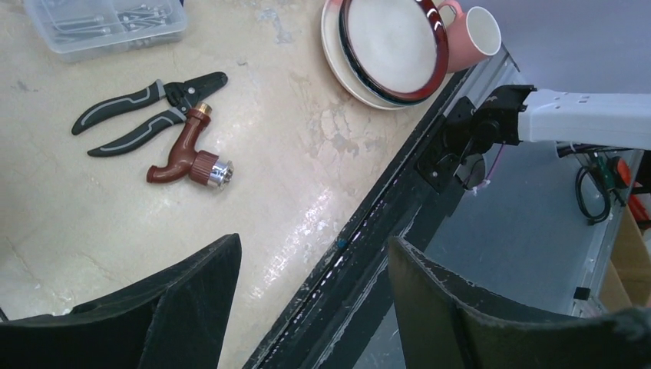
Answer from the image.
- Need depth of the spot at pixel (622, 287) from the camera. Reply in plain English.
- 46.5 inches from the camera.
- Need depth of the spot at pixel (473, 317) from the camera. Reply in plain English.
- 2.4 inches from the camera.
- Need depth of the spot at pixel (528, 224) from the camera. Reply in plain English.
- 26.6 inches from the camera.
